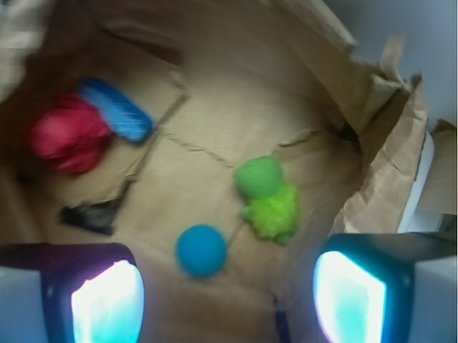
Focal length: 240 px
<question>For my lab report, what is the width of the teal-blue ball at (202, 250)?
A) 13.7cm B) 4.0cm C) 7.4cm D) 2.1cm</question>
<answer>B) 4.0cm</answer>
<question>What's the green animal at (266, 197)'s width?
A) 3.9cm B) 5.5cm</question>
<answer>A) 3.9cm</answer>
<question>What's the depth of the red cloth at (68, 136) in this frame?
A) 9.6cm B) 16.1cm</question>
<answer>B) 16.1cm</answer>
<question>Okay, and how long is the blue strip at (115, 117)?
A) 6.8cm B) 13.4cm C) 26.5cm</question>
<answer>A) 6.8cm</answer>
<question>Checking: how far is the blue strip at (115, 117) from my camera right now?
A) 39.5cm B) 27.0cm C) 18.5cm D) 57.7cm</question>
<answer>C) 18.5cm</answer>
